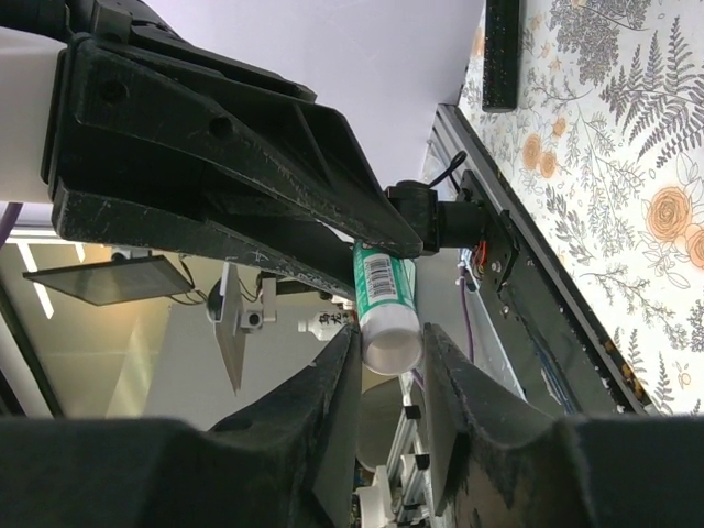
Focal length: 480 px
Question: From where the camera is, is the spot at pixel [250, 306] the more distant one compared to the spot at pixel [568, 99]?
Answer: yes

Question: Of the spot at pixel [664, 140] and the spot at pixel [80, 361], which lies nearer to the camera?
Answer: the spot at pixel [664, 140]

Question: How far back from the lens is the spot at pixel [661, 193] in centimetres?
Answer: 32.9 centimetres

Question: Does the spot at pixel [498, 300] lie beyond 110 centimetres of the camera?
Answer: no

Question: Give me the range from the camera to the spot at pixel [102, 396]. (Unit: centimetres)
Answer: 354.4 centimetres

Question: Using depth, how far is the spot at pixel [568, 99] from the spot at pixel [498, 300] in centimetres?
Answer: 24.7 centimetres

